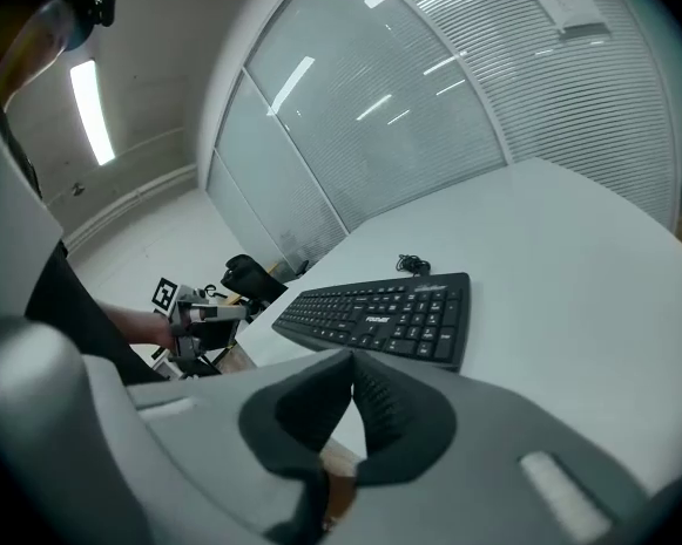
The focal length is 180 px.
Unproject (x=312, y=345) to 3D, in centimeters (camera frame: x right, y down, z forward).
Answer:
(-5.0, 12.7, 29.9)

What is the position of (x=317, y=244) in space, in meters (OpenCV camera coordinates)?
(-0.222, -0.263, 1.643)

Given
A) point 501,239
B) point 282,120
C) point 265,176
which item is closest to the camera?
point 501,239

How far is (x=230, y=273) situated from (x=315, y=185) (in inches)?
37.45

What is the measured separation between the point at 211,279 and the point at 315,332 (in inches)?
115.62

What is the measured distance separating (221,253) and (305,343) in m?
2.98

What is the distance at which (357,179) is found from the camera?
1.03 metres

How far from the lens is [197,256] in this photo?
2.40m

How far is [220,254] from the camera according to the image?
2586 mm

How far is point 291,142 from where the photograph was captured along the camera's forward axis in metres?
1.09

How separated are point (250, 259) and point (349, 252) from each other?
94.1 cm

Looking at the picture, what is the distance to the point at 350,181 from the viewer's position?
1.06 meters

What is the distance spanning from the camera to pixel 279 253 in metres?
2.16

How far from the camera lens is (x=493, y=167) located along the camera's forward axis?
57.3 cm

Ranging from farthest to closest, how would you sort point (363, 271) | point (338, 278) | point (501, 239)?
point (338, 278) > point (363, 271) > point (501, 239)

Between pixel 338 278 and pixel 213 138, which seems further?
pixel 213 138

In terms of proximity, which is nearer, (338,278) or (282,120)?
(338,278)

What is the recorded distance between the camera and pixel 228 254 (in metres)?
2.65

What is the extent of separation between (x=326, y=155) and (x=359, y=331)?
115.4cm

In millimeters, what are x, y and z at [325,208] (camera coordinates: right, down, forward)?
(-121, -498, 1314)

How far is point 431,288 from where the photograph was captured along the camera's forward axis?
0.23 m

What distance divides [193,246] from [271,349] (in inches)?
118.97
